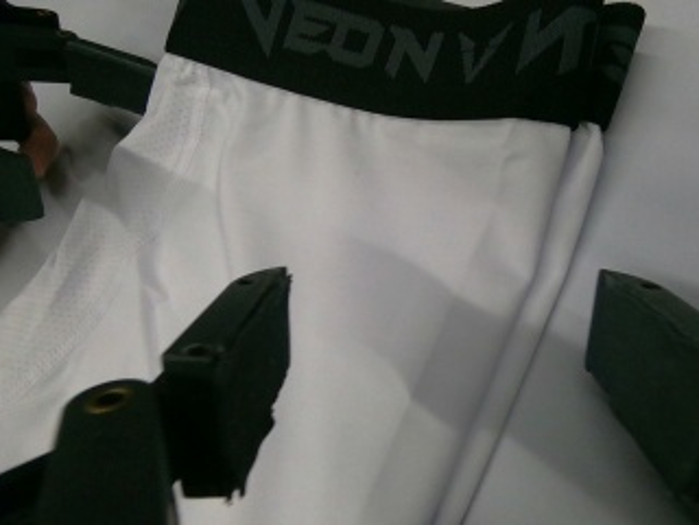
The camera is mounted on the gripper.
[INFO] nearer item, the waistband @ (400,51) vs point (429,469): Point (429,469)
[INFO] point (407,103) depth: 5 inches
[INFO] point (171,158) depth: 8 inches
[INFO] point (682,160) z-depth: 4 inches
